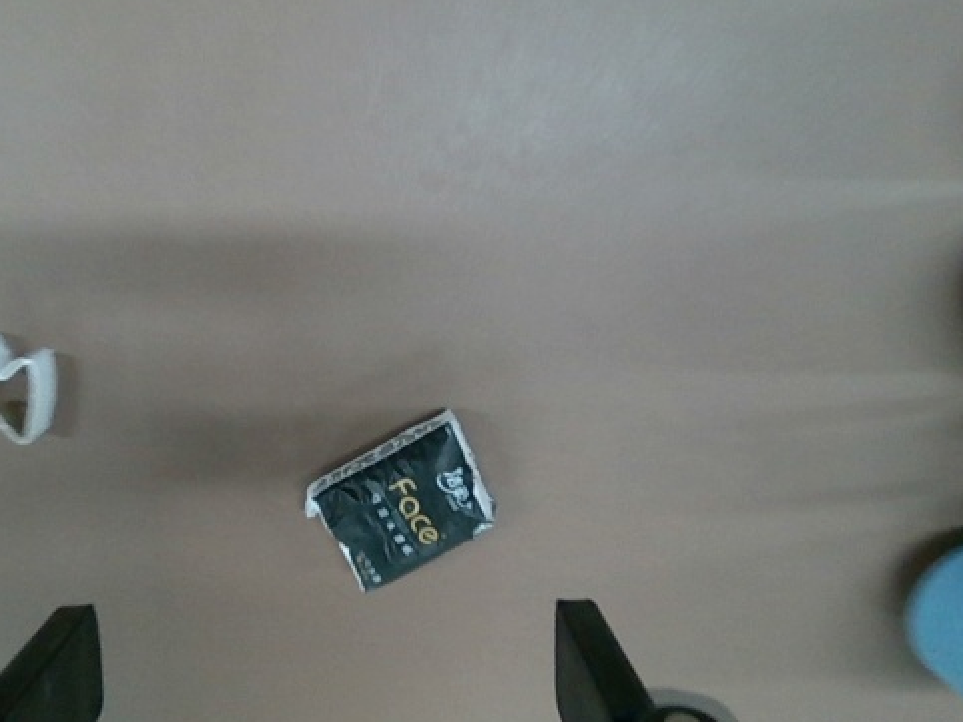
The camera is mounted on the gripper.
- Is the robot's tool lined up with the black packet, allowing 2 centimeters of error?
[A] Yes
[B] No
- B
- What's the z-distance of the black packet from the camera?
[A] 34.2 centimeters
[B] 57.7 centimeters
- A
